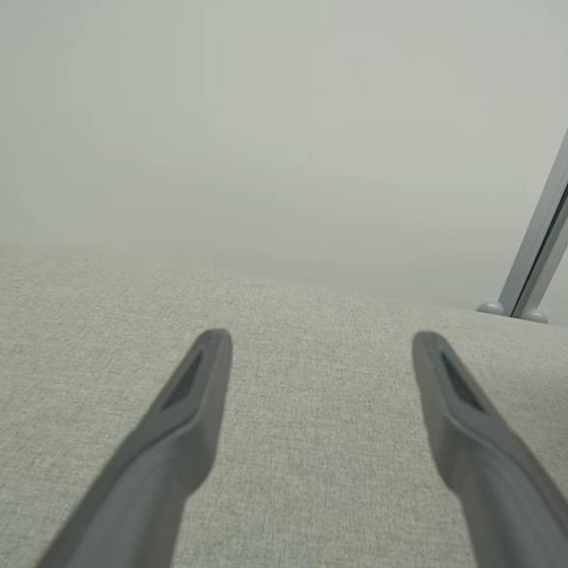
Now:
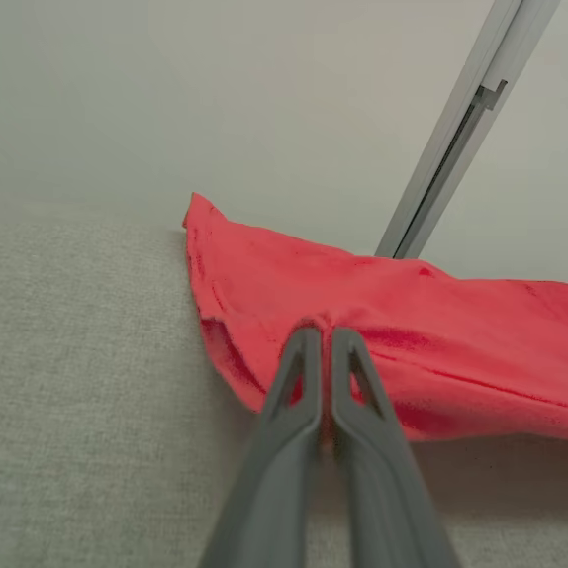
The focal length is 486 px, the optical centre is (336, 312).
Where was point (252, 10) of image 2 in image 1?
[382, 115]
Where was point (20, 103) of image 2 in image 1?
[214, 205]
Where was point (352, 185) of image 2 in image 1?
[473, 242]
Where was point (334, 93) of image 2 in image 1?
[453, 168]
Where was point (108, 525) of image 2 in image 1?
[332, 454]
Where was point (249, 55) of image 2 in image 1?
[381, 149]
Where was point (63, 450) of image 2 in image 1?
[301, 415]
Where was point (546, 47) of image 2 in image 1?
out of view
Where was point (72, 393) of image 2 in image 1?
[299, 386]
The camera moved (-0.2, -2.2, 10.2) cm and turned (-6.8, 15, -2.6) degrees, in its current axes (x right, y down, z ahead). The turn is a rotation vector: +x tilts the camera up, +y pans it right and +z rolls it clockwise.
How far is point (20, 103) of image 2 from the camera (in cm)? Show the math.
Same point in image 1: (214, 205)
Lens distortion: too large to triangulate
Depth by eye ≈ 50.9 cm
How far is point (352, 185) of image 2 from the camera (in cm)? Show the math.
Same point in image 1: (473, 242)
Lens distortion: small
Without the rotation = (473, 242) rotated by (6.8, -15, 2.6) degrees = (348, 189)
Shift in x = 348 - 352 = -4 px, too small to triangulate
Depth by eye ≈ 61.6 cm
